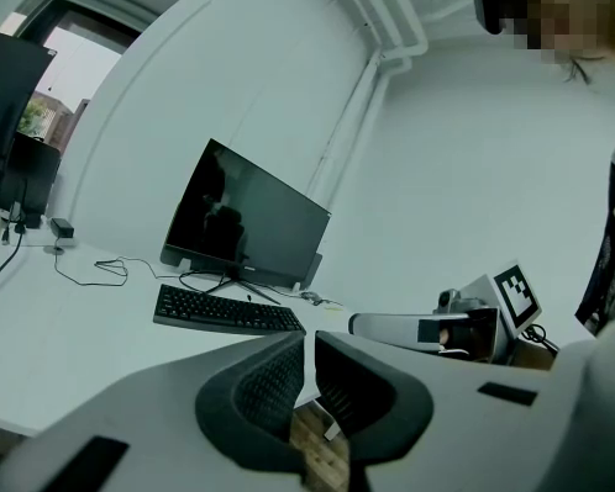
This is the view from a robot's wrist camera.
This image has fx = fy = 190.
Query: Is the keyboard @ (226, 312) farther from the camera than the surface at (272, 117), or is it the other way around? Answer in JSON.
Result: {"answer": "surface at (272, 117)"}
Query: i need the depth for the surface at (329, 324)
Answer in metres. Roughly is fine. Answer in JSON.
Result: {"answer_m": 0.78}
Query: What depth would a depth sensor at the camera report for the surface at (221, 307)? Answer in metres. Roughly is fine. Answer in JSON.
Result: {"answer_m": 0.49}
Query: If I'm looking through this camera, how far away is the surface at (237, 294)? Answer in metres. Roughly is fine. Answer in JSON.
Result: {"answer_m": 0.69}
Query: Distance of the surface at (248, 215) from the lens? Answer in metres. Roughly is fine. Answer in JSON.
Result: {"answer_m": 0.65}
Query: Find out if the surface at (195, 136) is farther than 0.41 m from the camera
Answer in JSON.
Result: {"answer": true}
